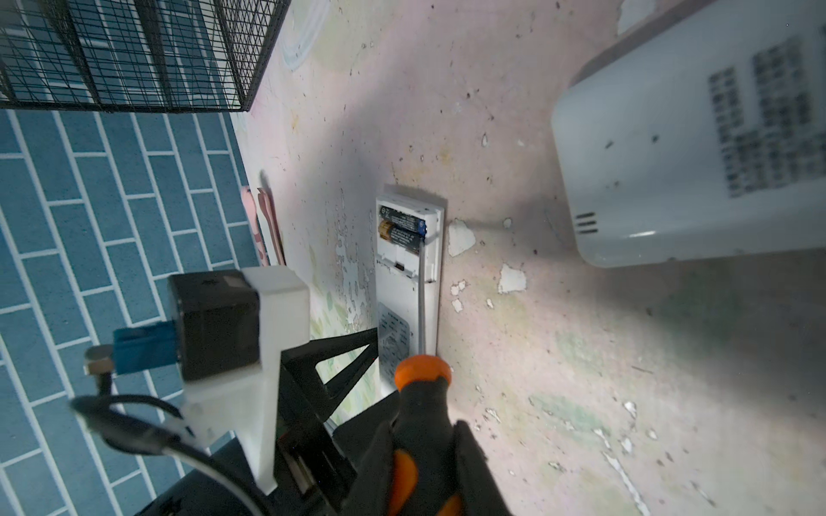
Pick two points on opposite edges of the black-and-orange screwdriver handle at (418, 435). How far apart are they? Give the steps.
True size ~ 1.6 cm
Opposite edges: (392, 435), (453, 435)
Size in pixels = 453 - 392 = 61 px
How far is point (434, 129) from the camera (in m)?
0.151
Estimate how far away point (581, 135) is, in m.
0.086
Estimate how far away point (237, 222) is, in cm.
55.9
